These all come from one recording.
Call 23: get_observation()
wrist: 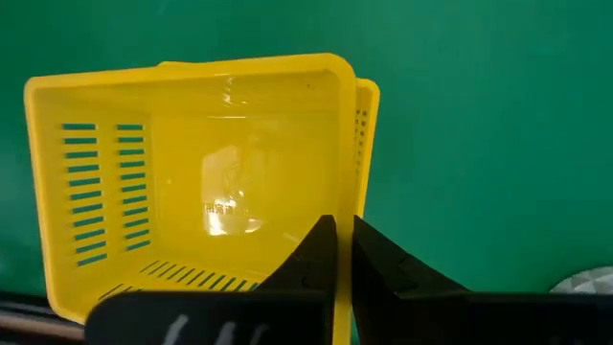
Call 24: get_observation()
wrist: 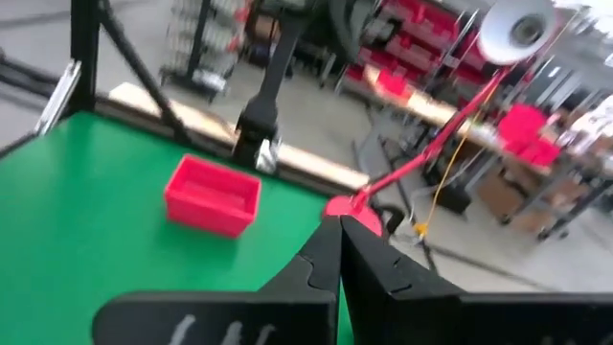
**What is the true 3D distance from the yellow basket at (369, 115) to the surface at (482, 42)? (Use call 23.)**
approximately 4.7 inches

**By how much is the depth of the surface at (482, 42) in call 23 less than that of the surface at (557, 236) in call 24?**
123.9 inches

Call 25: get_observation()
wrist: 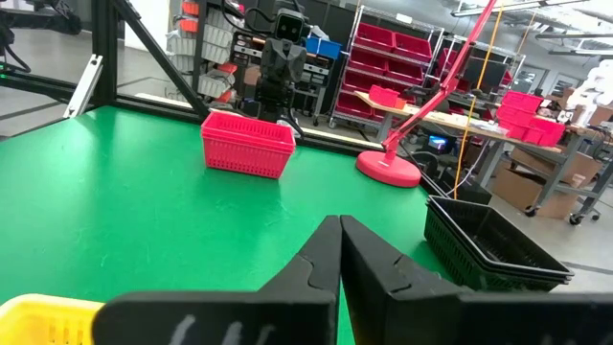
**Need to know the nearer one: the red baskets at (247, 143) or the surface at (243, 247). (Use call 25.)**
the surface at (243, 247)

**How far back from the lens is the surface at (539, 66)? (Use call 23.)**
approximately 8.9 inches

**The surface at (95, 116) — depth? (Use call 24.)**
approximately 25.7 inches

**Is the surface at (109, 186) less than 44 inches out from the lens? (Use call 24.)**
yes

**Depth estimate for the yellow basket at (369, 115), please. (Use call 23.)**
approximately 7.4 inches

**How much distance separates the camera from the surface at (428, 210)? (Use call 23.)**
approximately 10.3 inches

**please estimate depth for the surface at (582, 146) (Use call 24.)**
approximately 101.2 inches

